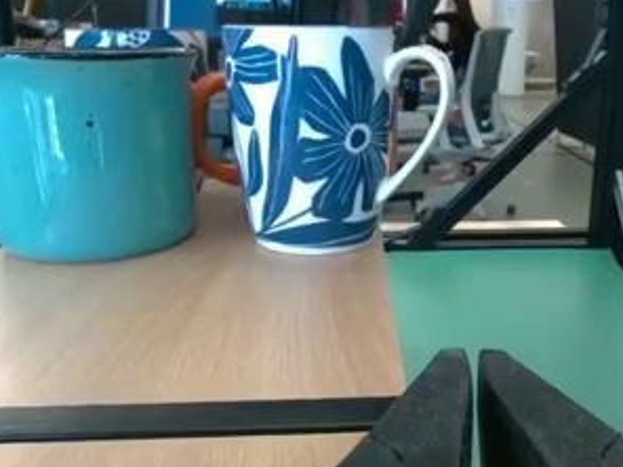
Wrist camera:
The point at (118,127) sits 32.5 cm from the camera.
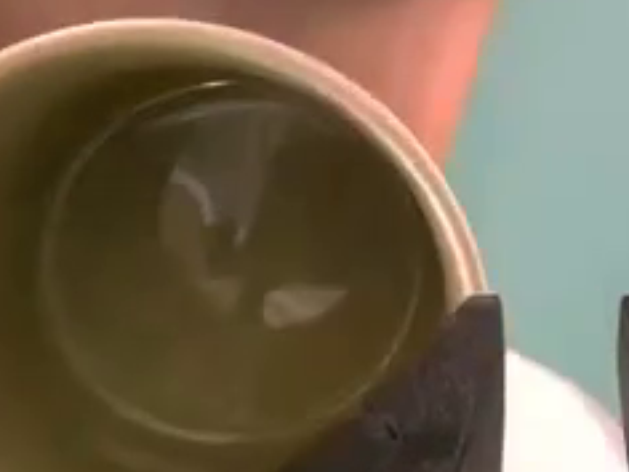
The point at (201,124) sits 17.6 cm from the camera.
